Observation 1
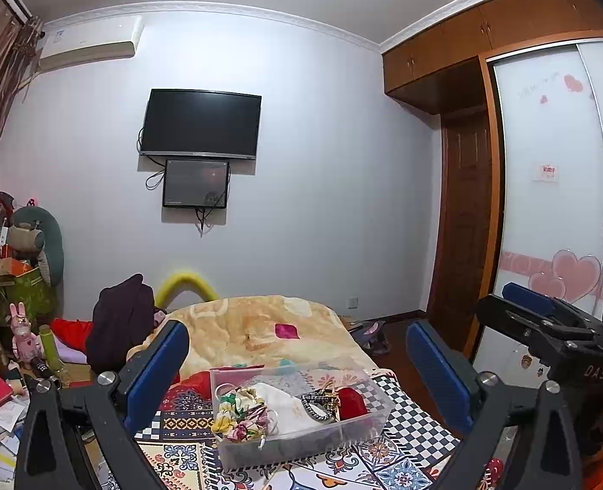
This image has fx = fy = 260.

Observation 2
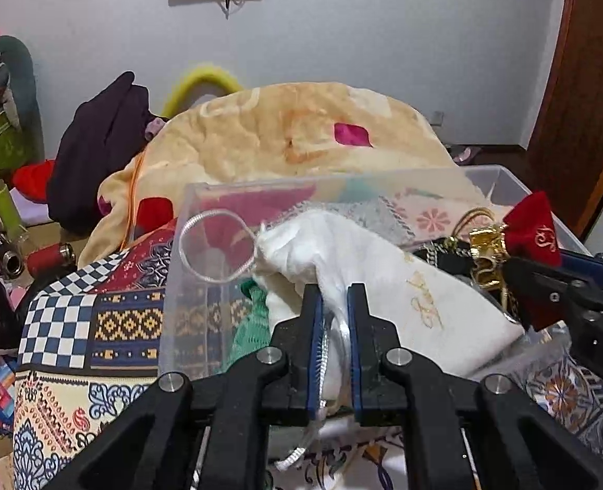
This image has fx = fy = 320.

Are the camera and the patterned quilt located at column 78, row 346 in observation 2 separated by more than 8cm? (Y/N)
Y.
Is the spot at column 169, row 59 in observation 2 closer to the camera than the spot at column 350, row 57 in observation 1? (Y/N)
Y.
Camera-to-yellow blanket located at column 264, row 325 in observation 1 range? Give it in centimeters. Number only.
90
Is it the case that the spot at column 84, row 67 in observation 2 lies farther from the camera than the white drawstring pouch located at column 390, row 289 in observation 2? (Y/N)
Y.
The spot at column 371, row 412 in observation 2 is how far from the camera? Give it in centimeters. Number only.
7
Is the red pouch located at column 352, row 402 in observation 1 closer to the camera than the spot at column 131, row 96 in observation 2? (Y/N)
Y.
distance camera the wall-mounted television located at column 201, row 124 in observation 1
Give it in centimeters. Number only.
139
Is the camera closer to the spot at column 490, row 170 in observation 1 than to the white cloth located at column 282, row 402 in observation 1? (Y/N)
N.
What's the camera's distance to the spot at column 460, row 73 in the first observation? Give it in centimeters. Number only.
128
